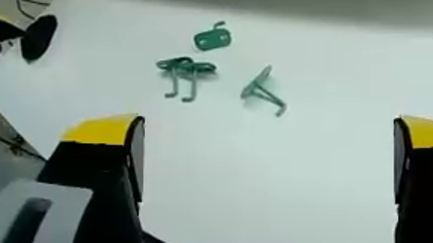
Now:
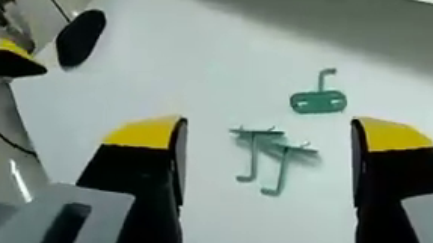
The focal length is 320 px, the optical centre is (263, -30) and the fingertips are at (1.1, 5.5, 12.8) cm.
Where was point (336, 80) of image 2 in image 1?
[229, 28]
